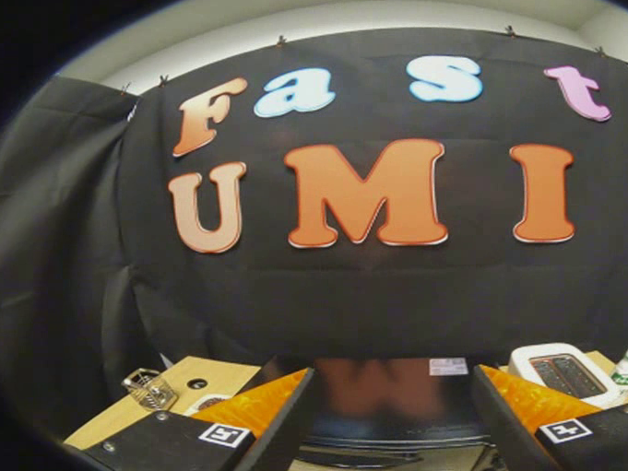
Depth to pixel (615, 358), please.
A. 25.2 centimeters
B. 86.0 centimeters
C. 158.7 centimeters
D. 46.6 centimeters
D
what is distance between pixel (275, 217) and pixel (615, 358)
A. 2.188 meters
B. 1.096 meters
B
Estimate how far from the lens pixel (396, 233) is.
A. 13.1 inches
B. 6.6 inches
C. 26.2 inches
C
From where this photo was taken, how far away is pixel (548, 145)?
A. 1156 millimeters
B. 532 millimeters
B
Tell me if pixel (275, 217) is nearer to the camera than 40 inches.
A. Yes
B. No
A
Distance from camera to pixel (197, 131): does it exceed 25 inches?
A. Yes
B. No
A
